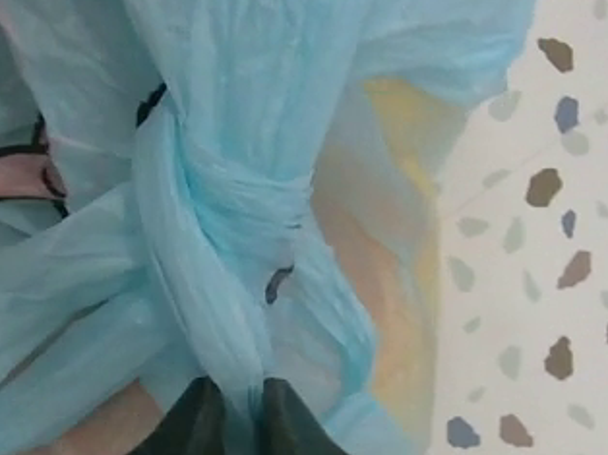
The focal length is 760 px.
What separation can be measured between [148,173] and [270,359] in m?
0.040

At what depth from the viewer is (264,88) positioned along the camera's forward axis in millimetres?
129

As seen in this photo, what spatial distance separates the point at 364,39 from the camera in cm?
13.8

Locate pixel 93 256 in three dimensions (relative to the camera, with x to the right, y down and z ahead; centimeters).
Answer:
(-4.1, 0.6, 14.7)

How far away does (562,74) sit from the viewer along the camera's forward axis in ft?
1.115

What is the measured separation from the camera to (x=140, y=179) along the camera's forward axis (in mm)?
134

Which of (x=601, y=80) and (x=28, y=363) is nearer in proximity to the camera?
(x=28, y=363)

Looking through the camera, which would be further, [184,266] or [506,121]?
[506,121]

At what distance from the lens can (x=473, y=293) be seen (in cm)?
33.2

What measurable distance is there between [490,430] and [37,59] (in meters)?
0.265

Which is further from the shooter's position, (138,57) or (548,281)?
(548,281)

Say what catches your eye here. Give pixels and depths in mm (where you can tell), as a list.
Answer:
- knot [213,215]: 133 mm
- film [407,157]

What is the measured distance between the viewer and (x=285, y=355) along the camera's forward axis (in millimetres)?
151

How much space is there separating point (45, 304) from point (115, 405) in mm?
27

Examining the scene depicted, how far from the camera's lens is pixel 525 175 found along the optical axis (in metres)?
0.337

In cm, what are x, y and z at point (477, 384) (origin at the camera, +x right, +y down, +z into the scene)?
(7.5, 6.9, 33.5)

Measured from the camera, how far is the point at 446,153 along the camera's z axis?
1.068 ft

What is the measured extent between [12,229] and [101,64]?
0.191 feet
